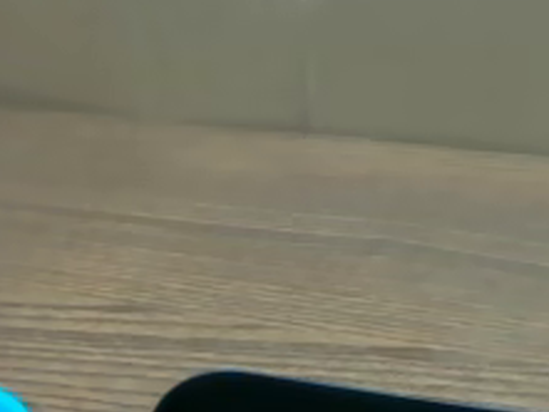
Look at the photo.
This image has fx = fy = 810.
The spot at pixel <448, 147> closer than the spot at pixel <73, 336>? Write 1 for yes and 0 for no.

0

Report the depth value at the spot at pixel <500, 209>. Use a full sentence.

The scene depth at the spot at pixel <500, 209> is 54.0 cm.

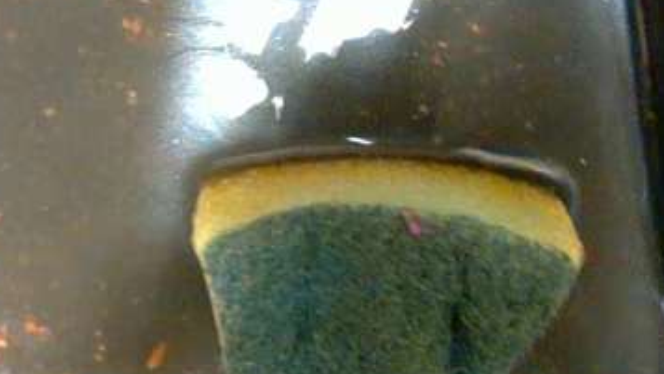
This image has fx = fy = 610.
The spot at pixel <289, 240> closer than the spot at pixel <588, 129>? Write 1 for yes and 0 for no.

1

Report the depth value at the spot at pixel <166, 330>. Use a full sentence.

The scene depth at the spot at pixel <166, 330> is 11.0 cm.

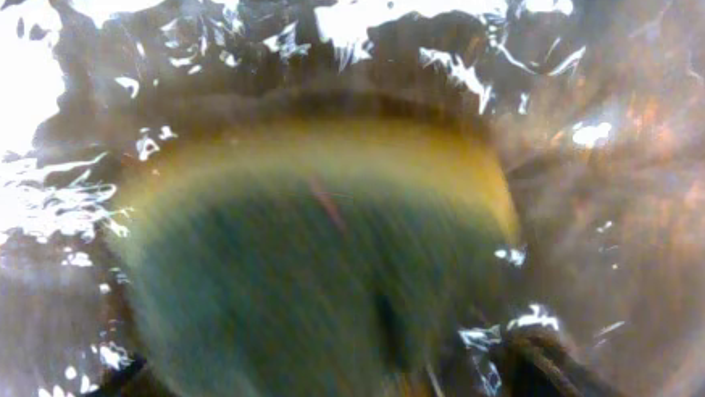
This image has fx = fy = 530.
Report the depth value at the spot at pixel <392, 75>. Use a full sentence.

The scene depth at the spot at pixel <392, 75> is 8.2 cm.

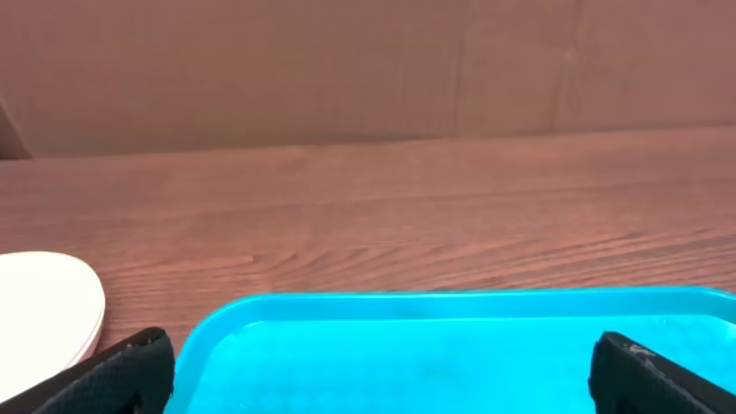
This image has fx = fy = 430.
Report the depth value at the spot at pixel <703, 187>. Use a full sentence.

The scene depth at the spot at pixel <703, 187> is 48.0 cm.

